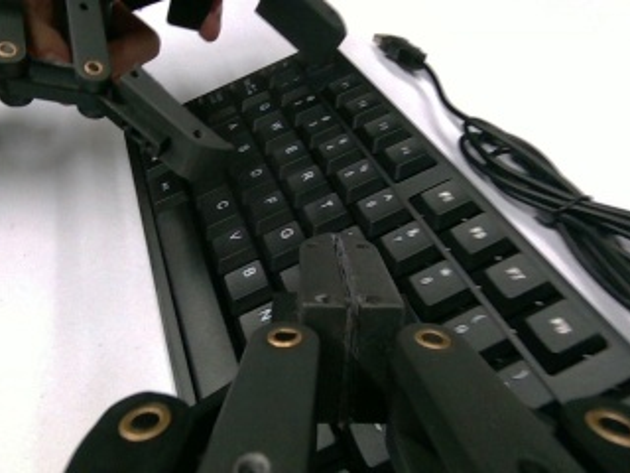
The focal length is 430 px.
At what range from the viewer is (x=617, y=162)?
0.604 feet

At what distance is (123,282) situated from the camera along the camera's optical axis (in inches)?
7.41

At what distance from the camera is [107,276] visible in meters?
0.192

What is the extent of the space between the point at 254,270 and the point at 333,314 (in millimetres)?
86

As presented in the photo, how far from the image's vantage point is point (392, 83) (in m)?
0.242

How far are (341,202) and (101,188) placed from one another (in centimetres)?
14.0

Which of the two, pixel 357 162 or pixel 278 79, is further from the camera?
pixel 278 79

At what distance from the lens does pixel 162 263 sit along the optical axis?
17.3 centimetres

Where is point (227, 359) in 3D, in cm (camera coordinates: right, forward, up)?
(-2.9, 14.0, -4.1)

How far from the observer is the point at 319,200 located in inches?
6.74

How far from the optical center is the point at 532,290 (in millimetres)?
134

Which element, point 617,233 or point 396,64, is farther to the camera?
point 396,64

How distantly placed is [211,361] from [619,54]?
24.4 cm

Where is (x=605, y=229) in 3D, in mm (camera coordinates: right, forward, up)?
(104, 159, 2)

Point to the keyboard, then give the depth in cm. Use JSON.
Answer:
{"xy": [308, 188], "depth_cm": 17.7}

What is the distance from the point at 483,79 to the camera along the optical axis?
230 mm

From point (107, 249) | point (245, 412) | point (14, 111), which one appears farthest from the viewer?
point (14, 111)

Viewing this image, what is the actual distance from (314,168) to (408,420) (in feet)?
0.423
